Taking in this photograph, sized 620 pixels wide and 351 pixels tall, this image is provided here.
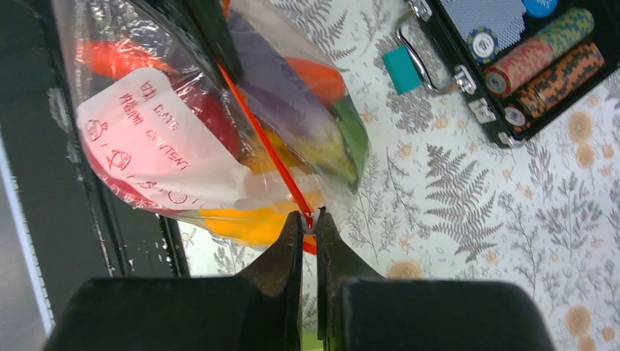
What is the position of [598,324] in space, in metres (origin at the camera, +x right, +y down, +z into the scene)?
(0.394, 0.201, 0.433)

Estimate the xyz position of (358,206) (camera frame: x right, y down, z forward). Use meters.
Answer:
(0.053, 0.032, 0.368)

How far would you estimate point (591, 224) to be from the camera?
42.7 cm

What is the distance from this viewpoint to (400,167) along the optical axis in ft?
1.24

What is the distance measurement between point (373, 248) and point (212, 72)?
29.9 centimetres

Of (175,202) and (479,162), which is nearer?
(175,202)

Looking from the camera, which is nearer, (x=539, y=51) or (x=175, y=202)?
(x=175, y=202)

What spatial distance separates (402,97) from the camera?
375 millimetres

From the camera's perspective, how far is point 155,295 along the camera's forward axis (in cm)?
3.3

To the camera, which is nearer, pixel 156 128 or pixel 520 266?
pixel 156 128

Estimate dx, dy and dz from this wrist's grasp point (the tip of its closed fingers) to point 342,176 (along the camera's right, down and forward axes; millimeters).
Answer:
(16, -20, 19)

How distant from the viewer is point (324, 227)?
11.9 cm

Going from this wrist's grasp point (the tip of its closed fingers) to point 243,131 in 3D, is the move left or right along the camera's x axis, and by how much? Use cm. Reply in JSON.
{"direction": "left", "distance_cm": 3.2}

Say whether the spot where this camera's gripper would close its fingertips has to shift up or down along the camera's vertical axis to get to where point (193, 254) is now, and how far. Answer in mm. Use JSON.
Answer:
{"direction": "down", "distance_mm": 63}

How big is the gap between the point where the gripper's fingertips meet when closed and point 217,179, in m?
0.05

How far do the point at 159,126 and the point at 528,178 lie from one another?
1.447 feet

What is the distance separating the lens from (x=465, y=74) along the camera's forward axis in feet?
1.14

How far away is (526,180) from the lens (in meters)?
0.41

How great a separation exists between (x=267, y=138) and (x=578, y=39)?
0.43 metres

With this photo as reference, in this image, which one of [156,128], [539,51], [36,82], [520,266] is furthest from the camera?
[520,266]

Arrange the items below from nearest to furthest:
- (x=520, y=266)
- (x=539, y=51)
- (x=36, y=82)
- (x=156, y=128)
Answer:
(x=156, y=128)
(x=36, y=82)
(x=539, y=51)
(x=520, y=266)

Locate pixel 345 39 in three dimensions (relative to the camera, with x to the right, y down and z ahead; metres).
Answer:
(0.037, -0.159, 0.361)

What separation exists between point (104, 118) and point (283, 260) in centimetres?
11.5

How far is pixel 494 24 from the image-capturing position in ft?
1.19

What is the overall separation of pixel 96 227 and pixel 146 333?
1.161 ft

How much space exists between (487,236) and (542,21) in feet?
0.91

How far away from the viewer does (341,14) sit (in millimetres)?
359
